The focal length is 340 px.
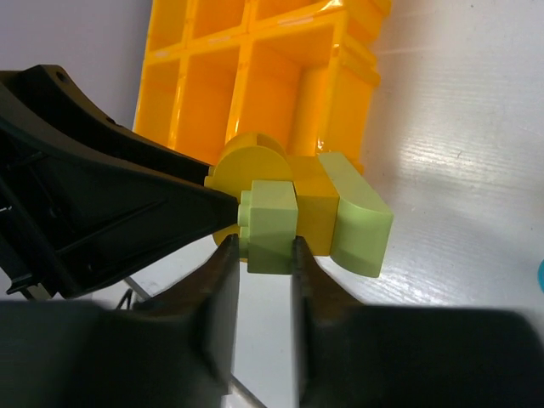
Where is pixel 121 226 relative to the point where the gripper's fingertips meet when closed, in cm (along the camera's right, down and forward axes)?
(-6.6, -0.7, 0.2)

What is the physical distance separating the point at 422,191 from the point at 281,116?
177 millimetres

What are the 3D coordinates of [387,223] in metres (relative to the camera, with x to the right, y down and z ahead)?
(0.046, 0.009, 0.140)

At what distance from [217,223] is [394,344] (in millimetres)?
135

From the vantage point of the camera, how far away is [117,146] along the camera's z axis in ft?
0.584

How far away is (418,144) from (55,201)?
276mm

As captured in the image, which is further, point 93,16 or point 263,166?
point 93,16

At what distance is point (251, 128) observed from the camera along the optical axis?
0.356 metres

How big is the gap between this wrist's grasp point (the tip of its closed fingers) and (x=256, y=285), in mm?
290

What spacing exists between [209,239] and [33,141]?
0.381 metres

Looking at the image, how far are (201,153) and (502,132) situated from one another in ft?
1.130

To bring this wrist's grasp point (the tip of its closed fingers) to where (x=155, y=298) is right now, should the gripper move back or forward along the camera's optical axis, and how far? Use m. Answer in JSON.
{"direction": "back", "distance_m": 0.070}

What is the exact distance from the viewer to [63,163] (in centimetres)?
13.7

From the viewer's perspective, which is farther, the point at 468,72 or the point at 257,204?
the point at 468,72

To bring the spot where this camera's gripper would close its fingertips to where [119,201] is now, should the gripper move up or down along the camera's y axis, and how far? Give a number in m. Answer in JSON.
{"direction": "up", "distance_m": 0.019}

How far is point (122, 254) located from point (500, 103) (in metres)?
0.285

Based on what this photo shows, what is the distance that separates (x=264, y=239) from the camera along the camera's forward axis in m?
0.137

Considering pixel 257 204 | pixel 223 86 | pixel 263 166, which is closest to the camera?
pixel 257 204

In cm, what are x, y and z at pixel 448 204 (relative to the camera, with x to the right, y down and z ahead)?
(14.2, 0.2, 27.8)

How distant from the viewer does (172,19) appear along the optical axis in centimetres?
51.6

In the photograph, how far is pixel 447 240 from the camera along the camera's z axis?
27.6cm

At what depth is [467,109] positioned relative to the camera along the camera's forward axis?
10.71 inches

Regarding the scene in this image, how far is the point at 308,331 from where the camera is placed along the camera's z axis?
0.061 m

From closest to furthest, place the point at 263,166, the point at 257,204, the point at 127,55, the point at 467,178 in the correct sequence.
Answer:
the point at 257,204, the point at 263,166, the point at 467,178, the point at 127,55

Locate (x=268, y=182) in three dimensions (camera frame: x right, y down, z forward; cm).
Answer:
(-0.5, -0.9, 15.7)

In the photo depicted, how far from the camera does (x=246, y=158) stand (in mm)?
154

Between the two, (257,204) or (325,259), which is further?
(325,259)
